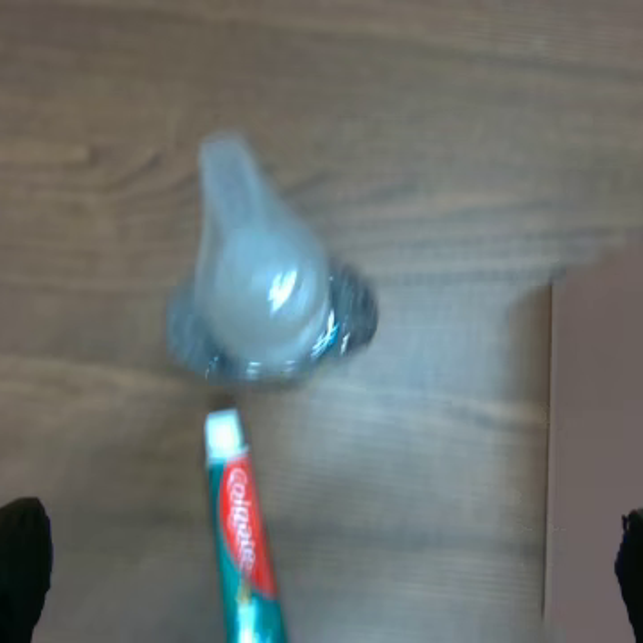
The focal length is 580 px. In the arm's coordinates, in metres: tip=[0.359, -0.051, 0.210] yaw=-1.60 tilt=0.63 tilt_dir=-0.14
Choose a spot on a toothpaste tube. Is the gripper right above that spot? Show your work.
Toothpaste tube: at (252, 608)
Going straight down, the gripper lands at: (303, 454)
Offset right in the image ≈ -0.023 m
Offset up in the image ≈ -0.074 m
Image right, in the arm's axes = (cos(yaw), sin(yaw)) = (cos(-1.60), sin(-1.60)) = (-0.029, -1.000)
Image up, in the arm's axes = (-sin(yaw), cos(yaw)) = (1.000, -0.029)
Move = offset right × image right + offset up × image up = -0.023 × (-0.029, -1.000) + (-0.074) × (1.000, -0.029) = (-0.073, 0.025) m
Goal = tip + move = (0.359, -0.051) + (-0.073, 0.025) = (0.286, -0.026) m
Distance to move = √((-0.073)² + 0.025²) = 0.077 m
Lined up (within 0.02 m)? 0.077 ≥ 0.02, so no
